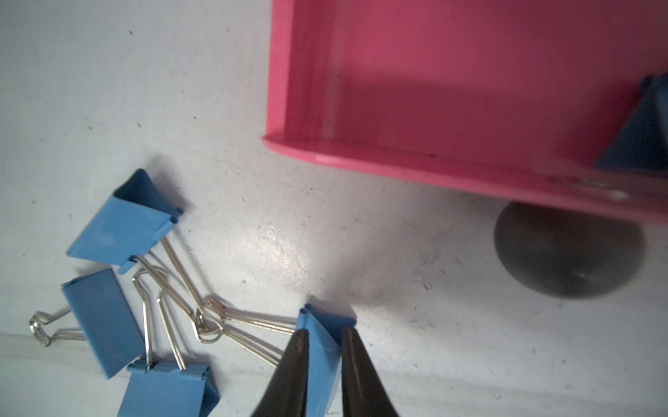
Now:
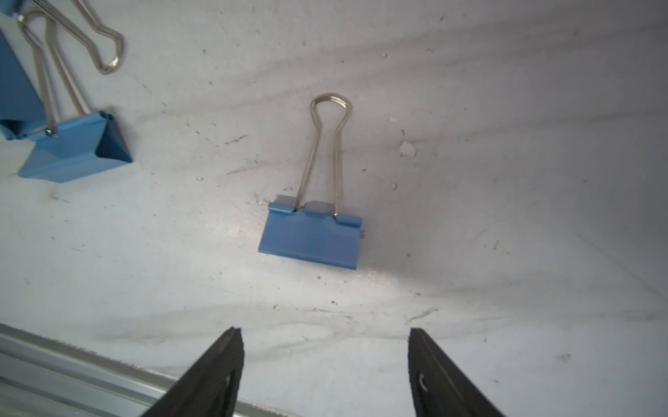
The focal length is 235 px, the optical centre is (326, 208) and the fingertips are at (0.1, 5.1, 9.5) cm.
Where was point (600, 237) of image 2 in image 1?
out of view
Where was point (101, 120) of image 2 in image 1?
[201, 382]
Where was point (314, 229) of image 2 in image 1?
out of view
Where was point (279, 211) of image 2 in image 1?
out of view
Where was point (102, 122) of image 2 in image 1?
[202, 384]
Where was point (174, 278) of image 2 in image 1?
out of view
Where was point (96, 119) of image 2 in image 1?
[197, 381]
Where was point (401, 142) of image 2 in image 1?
out of view
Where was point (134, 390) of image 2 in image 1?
out of view
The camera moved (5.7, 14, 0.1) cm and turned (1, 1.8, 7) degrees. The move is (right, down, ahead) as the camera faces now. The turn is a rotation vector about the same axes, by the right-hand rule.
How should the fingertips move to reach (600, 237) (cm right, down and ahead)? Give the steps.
Match in image 1: out of view, so can't triangulate
Depth by eye ≈ 11.7 cm
Right of the camera ≈ 13.8 cm
Down from the camera ≈ 1.3 cm
Offset = (right, down, depth) - fingertips = (13.8, 1.3, 11.7) - (0.1, 5.1, 9.5) = (13.7, -3.8, 2.2) cm
If I closed now, would that point be between the fingertips? no
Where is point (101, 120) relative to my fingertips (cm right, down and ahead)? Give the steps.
Match in image 1: (201, 382)
Lens distortion: small
Without the rotation = (201, 382) rotated by (-1, -1.8, -7) degrees = (213, 406)
Shift in y = 406 - 120 = 286 px
Pixels from centre = 406 - 208 = 198 px
Depth = (focal length × move down - pixels from centre × move ahead) / shift = (235 × 14 - 198 × 0.1) / 286 = (3290 - 19.8) / 286 = 3270.2 / 286 = 11.4 cm
Right of the camera ≈ -11.0 cm
Down from the camera ≈ -4.0 cm
Offset = (right, down, depth) - fingertips = (-11.0, -4.0, 11.4) - (0.1, 5.1, 9.5) = (-11.1, -9.1, 1.9) cm
If I closed now, would that point be between the fingertips? no
